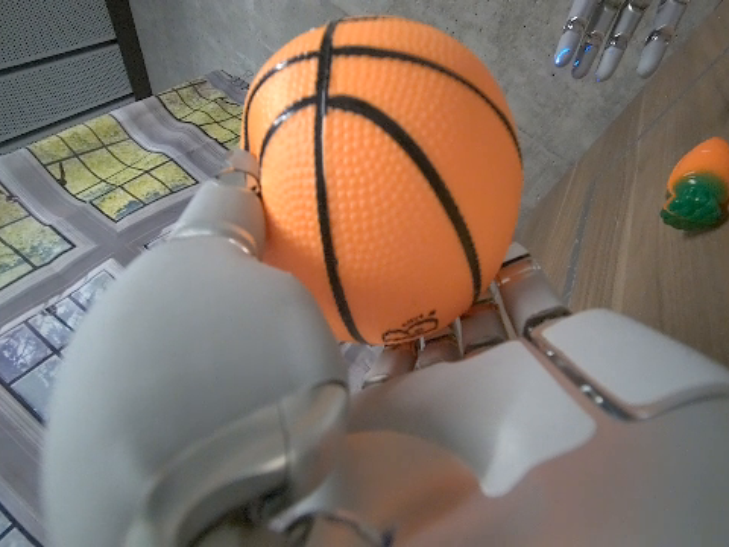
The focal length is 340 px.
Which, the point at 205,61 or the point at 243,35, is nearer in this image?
the point at 243,35

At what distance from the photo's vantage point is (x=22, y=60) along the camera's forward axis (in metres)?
1.09

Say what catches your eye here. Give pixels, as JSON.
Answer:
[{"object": "ball", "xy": [383, 173]}]

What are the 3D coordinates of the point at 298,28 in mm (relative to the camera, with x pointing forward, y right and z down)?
(943, -178, -612)

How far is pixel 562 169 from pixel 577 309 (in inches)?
20.94

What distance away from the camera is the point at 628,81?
2.080 ft

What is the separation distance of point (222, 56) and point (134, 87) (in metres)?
0.53

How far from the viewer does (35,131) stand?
1200mm

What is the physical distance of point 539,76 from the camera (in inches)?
27.71

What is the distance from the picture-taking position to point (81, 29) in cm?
117.8

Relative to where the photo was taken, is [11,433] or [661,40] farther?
[11,433]

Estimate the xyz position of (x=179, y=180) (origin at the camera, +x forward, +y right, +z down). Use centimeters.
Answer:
(67.4, -35.6, -16.5)

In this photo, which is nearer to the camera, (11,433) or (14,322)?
(11,433)

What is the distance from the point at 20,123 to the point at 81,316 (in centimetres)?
110.9

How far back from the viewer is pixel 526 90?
73.0 cm

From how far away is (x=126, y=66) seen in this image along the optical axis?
53.20 inches

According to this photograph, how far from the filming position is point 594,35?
291 millimetres

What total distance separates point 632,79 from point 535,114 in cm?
17.2
